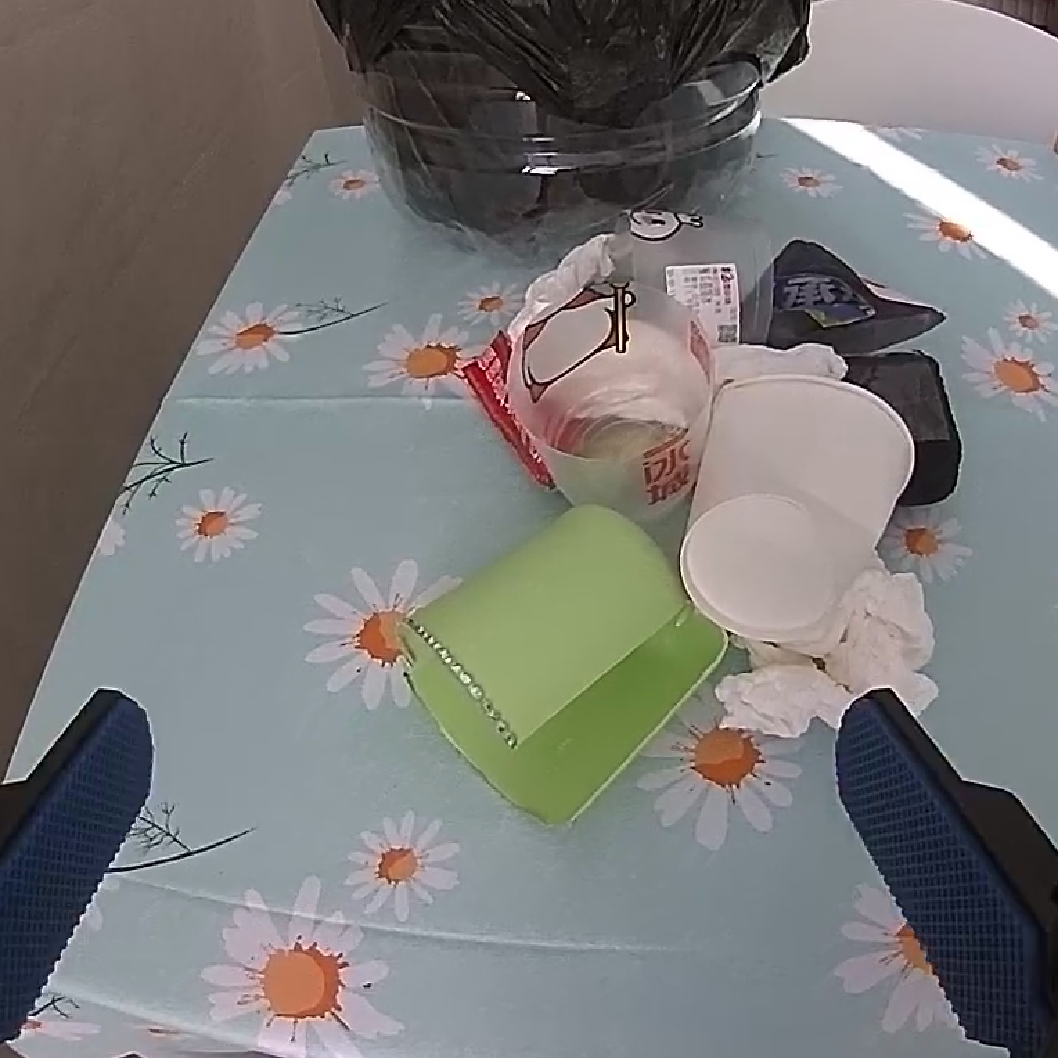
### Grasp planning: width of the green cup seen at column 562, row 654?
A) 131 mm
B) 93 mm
B)

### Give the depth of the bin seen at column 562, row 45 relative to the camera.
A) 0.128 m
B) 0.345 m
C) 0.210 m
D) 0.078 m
B)

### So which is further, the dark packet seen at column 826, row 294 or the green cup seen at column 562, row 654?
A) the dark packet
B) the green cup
A)

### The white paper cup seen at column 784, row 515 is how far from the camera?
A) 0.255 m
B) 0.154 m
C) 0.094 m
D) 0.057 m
A)

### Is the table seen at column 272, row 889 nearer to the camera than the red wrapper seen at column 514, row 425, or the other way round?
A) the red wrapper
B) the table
B)

